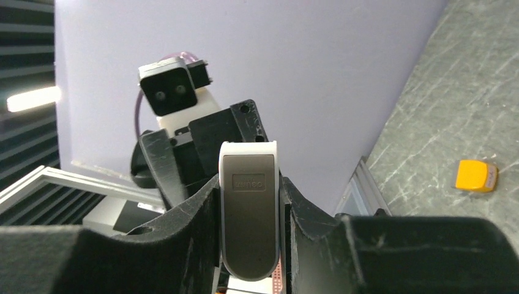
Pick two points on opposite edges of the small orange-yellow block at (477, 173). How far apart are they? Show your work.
True size ≈ 4.2 cm
Opposite edges: (475, 191), (479, 161)
Apparent size = √((479 - 475)² + (191 - 161)²) = 30 px
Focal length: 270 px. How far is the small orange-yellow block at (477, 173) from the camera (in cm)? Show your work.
Distance from the camera = focal length · true size / apparent size = 270 · 4.2 / 30 = 37.8 cm
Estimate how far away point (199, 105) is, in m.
0.247
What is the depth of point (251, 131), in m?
0.214
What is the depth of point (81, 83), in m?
0.713
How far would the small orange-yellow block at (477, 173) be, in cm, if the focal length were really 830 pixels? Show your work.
Distance from the camera = focal length · true size / apparent size = 830 · 4.2 / 30 = 116.2 cm
